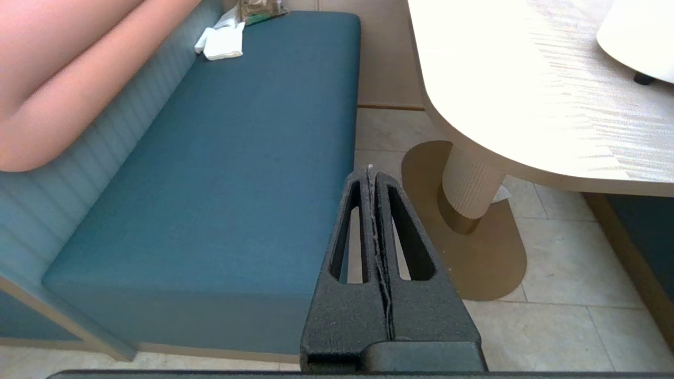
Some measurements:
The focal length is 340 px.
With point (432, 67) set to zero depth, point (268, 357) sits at 33 centimeters.
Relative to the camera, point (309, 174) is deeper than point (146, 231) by 10 centimeters.
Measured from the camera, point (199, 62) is 104 centimeters away.
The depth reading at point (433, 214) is 124 centimeters.
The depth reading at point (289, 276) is 56 centimeters.
